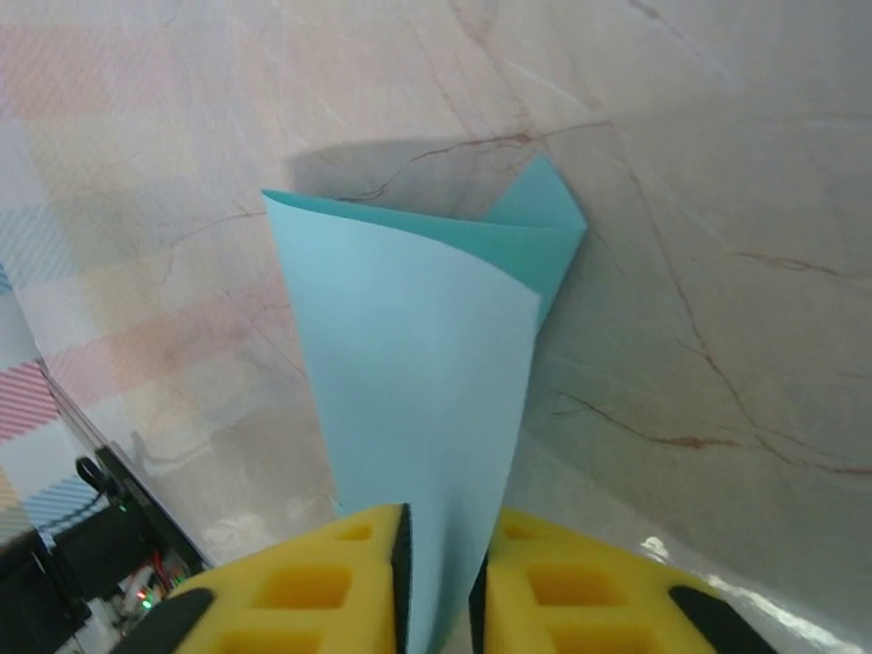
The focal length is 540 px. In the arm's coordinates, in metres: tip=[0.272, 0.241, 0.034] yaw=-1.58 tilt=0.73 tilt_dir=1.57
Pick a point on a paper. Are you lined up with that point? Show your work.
Paper: pixel (418, 309)
Going straight down, the gripper lands at: (521, 456)
Error right in the picture ≈ -0.021 m
Error up in the picture ≈ 0.029 m
Picture right, in the arm's axes = (cos(yaw), sin(yaw)) = (cos(-1.58), sin(-1.58)) = (-0.009, -1.000)
Picture up, in the arm's axes = (-sin(yaw), cos(yaw)) = (1.000, -0.009)
Move = error right * picture right + error up * picture up = -0.021 * (-0.009, -1.000) + 0.029 * (1.000, -0.009) = (0.029, 0.021) m
Goal = tip + move = (0.272, 0.241) + (0.029, 0.021) = (0.301, 0.262) m
Distance to move = sqrt(0.029^2 + 0.021^2) = 0.036 m
Lined up (within 0.02 m)? 0.036 >= 0.02, so no
